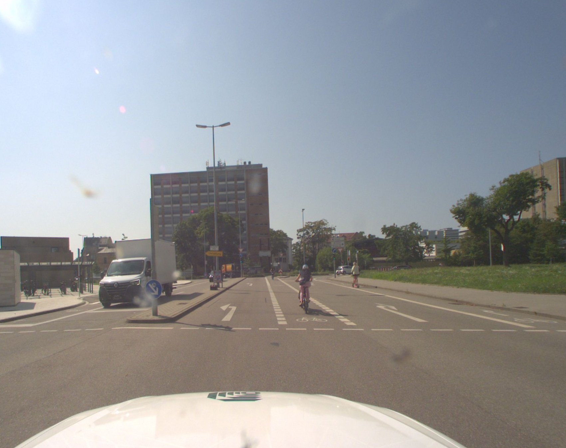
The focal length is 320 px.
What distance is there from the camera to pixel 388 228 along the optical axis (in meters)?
85.6

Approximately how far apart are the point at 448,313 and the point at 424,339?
192 inches

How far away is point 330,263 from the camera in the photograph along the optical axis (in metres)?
79.8

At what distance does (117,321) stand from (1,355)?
13.3 ft

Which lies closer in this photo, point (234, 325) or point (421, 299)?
point (234, 325)

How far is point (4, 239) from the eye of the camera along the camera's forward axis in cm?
4124

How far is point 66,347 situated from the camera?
570cm

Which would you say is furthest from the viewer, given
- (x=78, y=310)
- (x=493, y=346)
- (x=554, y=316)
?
(x=78, y=310)

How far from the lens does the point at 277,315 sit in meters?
10.2

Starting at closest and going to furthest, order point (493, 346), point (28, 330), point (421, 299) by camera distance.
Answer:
point (493, 346) < point (28, 330) < point (421, 299)

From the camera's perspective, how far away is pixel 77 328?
7.90 metres

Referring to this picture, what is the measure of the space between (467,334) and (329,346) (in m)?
3.51

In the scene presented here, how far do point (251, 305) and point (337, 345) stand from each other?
22.9 feet

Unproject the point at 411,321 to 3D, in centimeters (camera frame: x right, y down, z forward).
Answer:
(351, 275, 952)

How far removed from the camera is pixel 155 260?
15897mm

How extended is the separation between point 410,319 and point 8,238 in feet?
177

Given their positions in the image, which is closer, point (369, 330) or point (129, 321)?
point (369, 330)

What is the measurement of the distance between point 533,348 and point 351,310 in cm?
567

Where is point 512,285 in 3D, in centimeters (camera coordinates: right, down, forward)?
(1069, 306, 1725)

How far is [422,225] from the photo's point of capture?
83186 millimetres

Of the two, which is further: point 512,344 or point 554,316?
point 554,316

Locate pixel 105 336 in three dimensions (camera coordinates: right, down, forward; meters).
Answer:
(-4.17, 2.58, 6.76)

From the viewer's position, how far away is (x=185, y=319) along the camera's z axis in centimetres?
913
